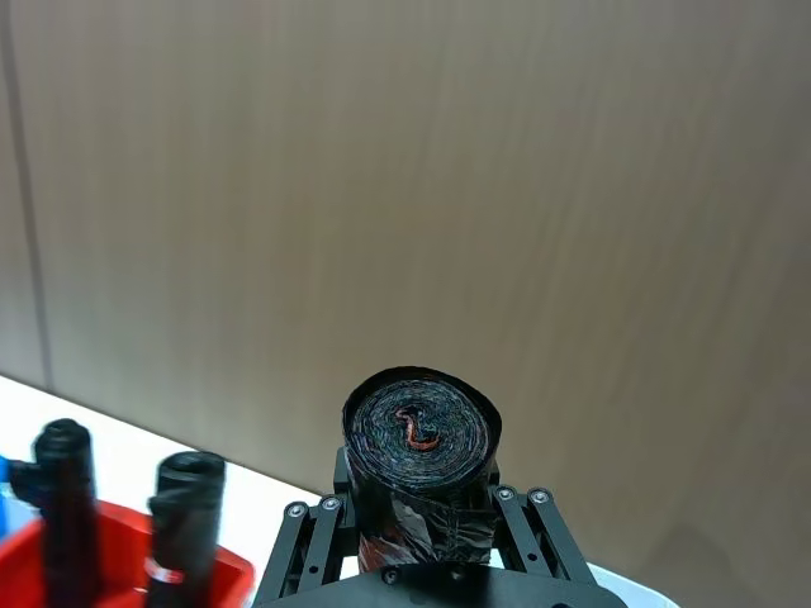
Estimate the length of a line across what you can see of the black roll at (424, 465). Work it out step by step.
True span ≈ 3.8 cm
Endpoints: (349, 471), (493, 460)
Span in the image = √((493 − 349)² + (471 − 460)²) = 144 px
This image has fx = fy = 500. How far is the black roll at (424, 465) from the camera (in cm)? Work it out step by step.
Distance = focal length × true span ÷ span in the image = 500 × 3.8 ÷ 144 = 13.2 cm
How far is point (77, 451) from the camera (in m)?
0.343
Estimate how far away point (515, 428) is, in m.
0.454
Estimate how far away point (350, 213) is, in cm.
43.3
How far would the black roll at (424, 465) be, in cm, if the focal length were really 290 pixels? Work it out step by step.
Distance = focal length × true span ÷ span in the image = 290 × 3.8 ÷ 144 = 7.7 cm
